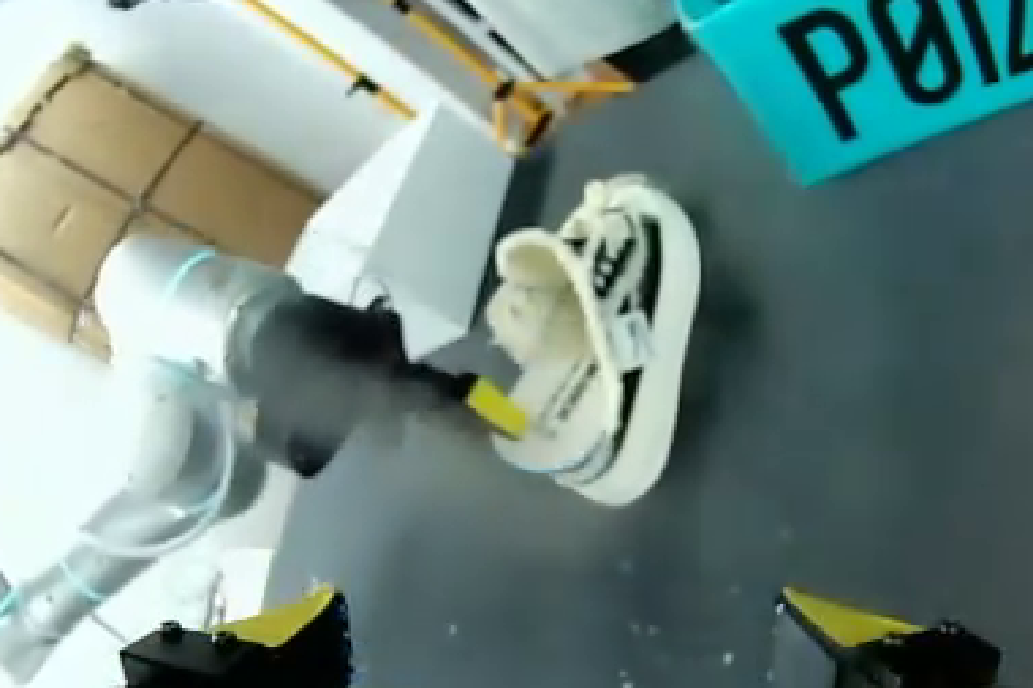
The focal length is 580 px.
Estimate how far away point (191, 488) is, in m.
0.362
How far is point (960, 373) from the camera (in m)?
0.251
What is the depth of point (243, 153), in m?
1.525
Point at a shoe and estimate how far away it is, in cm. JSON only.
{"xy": [591, 311], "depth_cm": 33.6}
